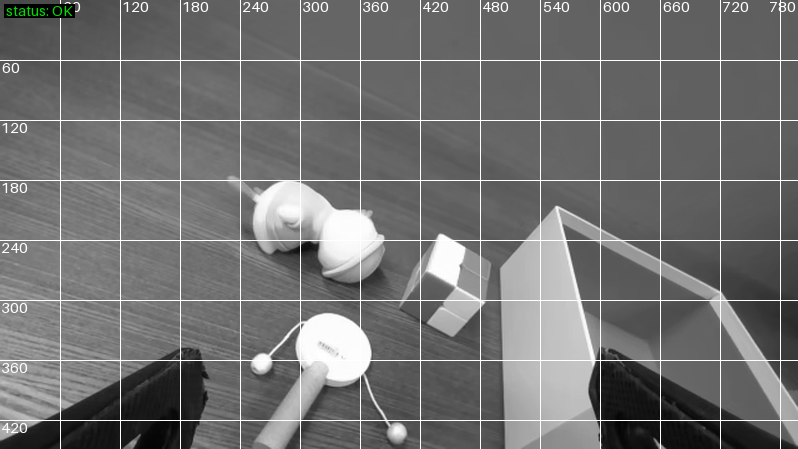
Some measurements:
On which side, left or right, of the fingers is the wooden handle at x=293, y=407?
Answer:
left
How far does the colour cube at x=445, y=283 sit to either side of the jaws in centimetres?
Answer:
3.4cm to the right
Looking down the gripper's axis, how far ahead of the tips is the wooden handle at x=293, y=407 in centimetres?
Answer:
about 8.2cm
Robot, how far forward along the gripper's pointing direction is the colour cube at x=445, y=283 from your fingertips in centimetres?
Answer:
about 17.2cm
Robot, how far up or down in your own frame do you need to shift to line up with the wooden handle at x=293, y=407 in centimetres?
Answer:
11.3cm down
